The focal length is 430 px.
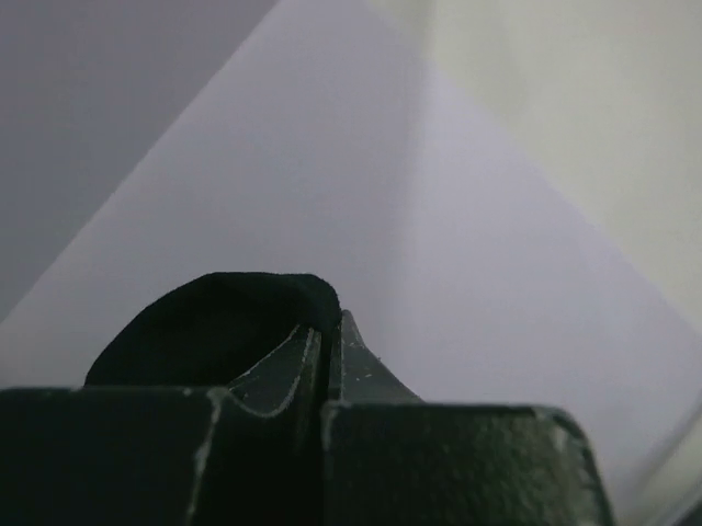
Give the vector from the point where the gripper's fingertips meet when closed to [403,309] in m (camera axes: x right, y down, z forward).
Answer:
(0.076, 0.040, 0.417)

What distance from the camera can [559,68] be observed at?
1.694ft

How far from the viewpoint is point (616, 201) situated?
0.550 m

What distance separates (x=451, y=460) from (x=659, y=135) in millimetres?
662

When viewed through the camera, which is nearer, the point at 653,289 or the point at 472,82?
the point at 472,82

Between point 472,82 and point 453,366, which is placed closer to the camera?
point 472,82

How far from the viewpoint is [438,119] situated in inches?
20.39

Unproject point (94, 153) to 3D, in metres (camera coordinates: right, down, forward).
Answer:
(-0.306, -0.134, 0.511)

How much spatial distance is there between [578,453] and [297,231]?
51.2 centimetres

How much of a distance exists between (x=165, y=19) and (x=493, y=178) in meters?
0.428

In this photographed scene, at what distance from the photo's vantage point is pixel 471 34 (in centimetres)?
50.3

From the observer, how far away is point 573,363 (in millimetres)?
586

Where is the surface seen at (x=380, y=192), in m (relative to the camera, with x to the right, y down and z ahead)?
(0.038, -0.091, 0.530)

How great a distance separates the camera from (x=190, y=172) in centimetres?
51.9

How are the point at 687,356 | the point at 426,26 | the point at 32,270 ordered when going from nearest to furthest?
the point at 426,26 → the point at 32,270 → the point at 687,356

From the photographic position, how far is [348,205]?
53.1 centimetres

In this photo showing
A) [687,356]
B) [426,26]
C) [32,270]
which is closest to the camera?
[426,26]

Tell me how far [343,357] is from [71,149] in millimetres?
551

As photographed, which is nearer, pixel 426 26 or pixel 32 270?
pixel 426 26

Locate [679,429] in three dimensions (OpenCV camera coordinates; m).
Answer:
(0.479, 0.237, 0.617)

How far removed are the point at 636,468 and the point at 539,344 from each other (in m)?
0.260

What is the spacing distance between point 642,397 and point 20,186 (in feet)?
2.849

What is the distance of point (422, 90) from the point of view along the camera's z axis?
0.510 m

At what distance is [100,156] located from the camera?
0.512 meters

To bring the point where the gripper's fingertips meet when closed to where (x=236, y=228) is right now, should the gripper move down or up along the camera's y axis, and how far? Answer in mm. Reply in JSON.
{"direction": "up", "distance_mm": 64}

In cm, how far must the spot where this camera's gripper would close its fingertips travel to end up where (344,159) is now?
39.9

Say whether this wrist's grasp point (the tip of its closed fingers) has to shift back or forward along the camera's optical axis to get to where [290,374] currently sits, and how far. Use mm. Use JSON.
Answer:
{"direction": "back", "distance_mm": 62}
